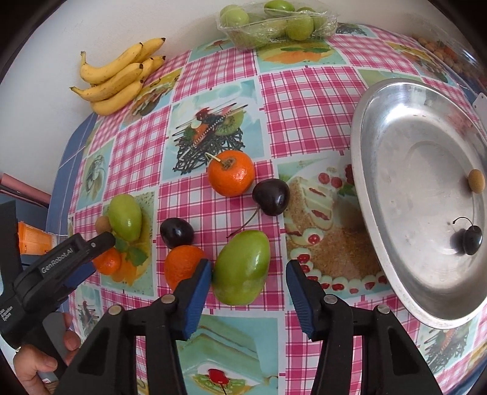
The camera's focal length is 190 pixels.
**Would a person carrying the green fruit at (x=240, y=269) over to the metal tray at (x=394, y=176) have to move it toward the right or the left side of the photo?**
right

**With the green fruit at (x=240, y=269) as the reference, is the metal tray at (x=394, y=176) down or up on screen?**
up

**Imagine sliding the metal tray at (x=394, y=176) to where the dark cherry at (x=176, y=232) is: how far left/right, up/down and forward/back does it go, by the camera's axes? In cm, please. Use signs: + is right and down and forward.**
-18.4, +4.7, +2.2

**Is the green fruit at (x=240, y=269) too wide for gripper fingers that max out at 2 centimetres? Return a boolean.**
true

